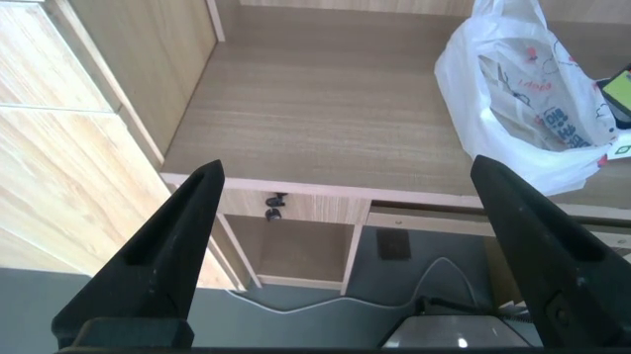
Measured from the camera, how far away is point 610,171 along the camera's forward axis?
48.3 centimetres

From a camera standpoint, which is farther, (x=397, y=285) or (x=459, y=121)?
(x=397, y=285)

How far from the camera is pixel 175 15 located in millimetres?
487

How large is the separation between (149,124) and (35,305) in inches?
39.63

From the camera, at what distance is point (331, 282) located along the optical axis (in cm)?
96.1

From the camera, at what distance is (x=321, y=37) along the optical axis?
0.665m

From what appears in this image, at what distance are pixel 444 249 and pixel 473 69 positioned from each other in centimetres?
83.2

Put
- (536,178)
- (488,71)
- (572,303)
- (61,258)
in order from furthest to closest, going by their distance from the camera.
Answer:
(61,258) > (488,71) > (536,178) > (572,303)

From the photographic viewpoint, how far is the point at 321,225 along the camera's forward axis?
3.435 ft

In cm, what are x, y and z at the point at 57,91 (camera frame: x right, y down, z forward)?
(-28.3, -9.4, 36.2)

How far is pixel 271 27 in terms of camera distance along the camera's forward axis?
26.92 inches

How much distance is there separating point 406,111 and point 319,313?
28.38 inches

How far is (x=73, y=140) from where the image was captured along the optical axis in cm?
43.3

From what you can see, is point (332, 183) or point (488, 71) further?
point (488, 71)

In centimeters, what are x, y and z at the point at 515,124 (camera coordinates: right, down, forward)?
(31.8, -8.4, 52.6)

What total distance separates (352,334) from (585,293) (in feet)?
3.312

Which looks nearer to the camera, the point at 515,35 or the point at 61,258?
the point at 515,35

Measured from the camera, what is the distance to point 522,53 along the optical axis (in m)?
0.574

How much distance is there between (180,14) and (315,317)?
0.871 m

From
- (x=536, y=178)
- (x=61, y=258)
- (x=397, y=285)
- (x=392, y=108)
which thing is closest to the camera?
(x=536, y=178)

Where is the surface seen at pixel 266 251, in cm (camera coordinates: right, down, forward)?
(-14.8, 22.8, 99.7)

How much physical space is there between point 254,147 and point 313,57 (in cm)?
23.9

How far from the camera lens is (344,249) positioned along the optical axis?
100.4 centimetres
